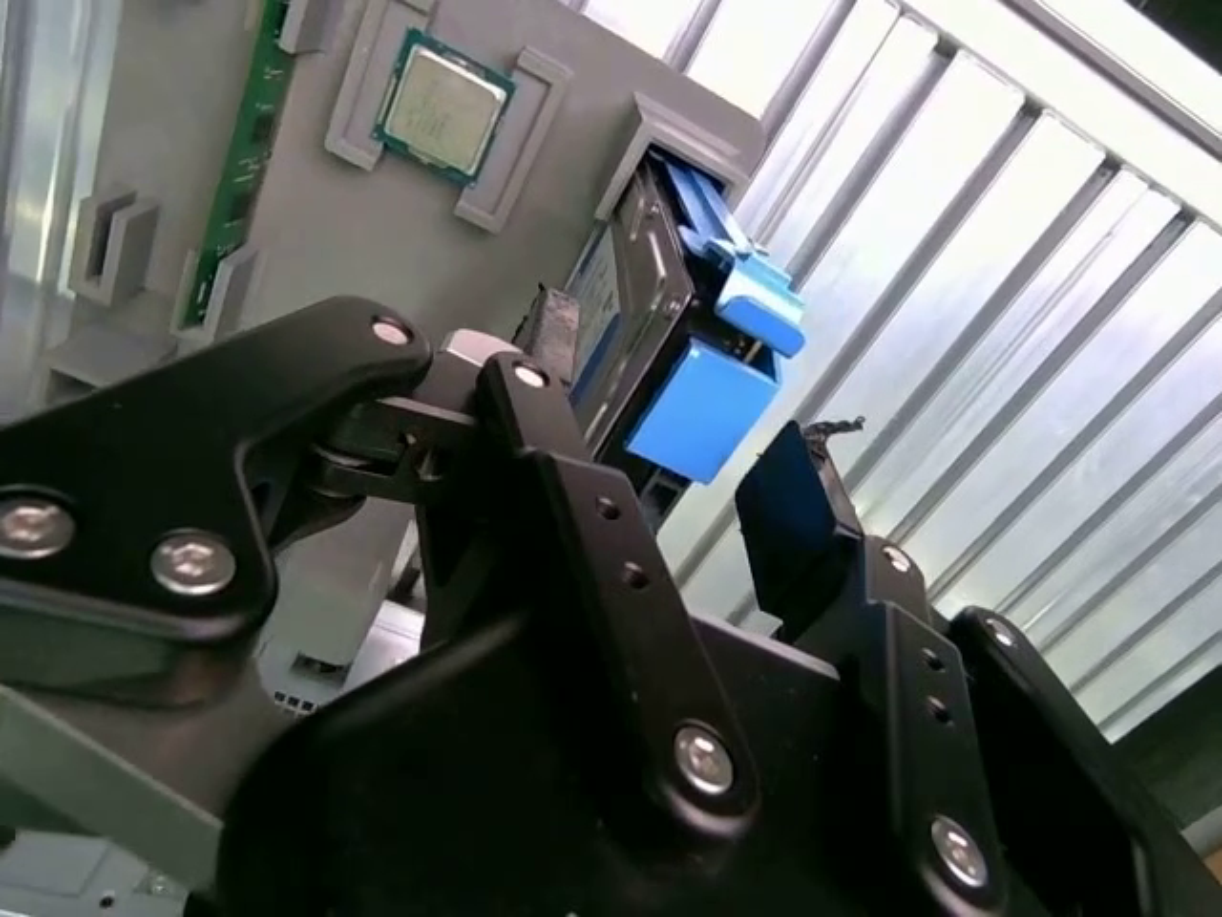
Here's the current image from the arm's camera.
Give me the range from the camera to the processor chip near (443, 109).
24.5 cm.
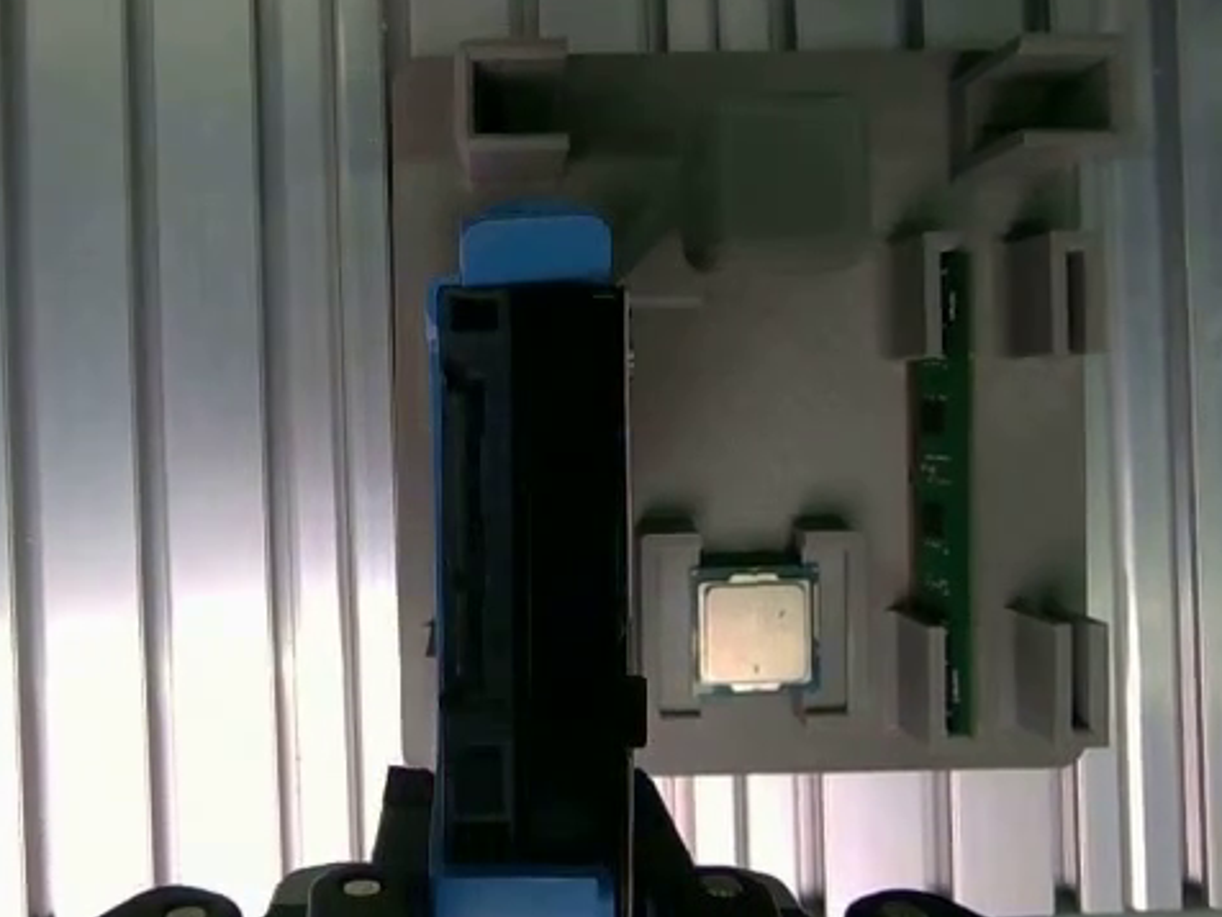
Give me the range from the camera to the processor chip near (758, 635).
29.1 cm.
